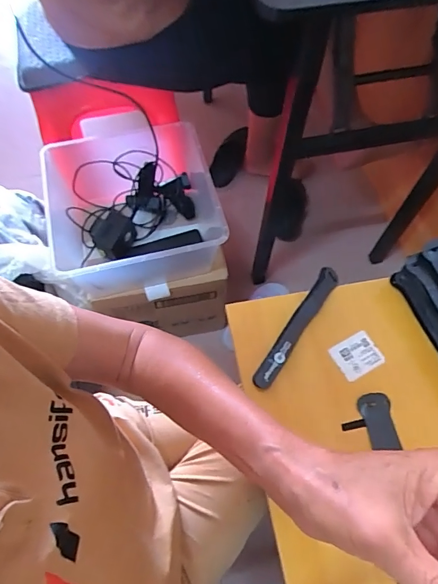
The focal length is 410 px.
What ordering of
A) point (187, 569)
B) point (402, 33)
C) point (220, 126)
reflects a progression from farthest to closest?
point (220, 126), point (402, 33), point (187, 569)

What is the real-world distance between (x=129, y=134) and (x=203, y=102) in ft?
2.15

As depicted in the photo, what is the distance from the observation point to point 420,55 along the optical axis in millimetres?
626

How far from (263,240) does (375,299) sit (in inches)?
28.08

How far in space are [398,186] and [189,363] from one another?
1.12 meters

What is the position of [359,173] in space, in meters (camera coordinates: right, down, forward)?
(0.428, -0.363, 1.240)

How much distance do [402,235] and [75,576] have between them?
1004 mm

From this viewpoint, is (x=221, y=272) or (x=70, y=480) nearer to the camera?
(x=70, y=480)

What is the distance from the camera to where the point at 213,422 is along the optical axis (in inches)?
11.15

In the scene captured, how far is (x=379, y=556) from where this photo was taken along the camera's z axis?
0.17 metres

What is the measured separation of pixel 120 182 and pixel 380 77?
0.52 meters

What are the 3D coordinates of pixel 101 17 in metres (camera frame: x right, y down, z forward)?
(-0.189, -0.442, 0.654)

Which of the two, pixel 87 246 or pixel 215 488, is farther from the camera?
pixel 87 246

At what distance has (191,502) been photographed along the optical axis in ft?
1.65

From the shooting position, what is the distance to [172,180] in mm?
861

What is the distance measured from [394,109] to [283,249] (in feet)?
1.66

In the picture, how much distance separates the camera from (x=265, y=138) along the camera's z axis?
142.3 cm

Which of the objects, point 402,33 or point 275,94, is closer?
point 402,33

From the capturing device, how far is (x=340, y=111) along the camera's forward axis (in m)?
0.86

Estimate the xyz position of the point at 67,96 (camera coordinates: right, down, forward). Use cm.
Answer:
(-31.1, -40.1, 83.3)

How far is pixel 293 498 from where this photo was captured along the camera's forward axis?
0.690 feet

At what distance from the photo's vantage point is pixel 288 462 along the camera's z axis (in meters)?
0.22

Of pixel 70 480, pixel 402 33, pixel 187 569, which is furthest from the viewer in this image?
pixel 402 33
